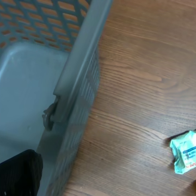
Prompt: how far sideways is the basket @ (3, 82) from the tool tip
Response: That's 26.7 centimetres left.

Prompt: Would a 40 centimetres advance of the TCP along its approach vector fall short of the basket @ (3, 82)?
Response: Nope

